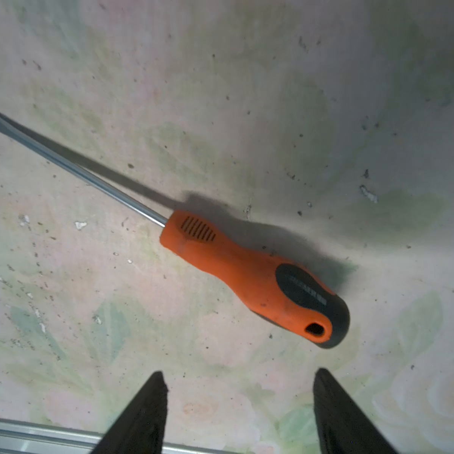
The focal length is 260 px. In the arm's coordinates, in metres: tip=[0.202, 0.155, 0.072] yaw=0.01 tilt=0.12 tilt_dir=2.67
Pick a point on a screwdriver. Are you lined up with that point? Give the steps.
Screwdriver: at (244, 271)
Where the gripper would land: (244, 286)
Error right in the picture ~ 0.001 m
Error up in the picture ~ 0.024 m
Picture right, in the arm's axes = (cos(yaw), sin(yaw)) = (cos(0.01), sin(0.01)) = (1.000, 0.010)
Picture up, in the arm's axes = (-sin(yaw), cos(yaw)) = (-0.010, 1.000)
Move = error right * picture right + error up * picture up = 0.001 * (1.000, 0.010) + 0.024 * (-0.010, 1.000) = (0.001, 0.024) m
Target = tip + move = (0.202, 0.155) + (0.001, 0.024) = (0.203, 0.179) m
Distance to move = sqrt(0.001**2 + 0.024**2) = 0.024 m
Lined up (within 0.02 m)? 0.024 >= 0.02, so no
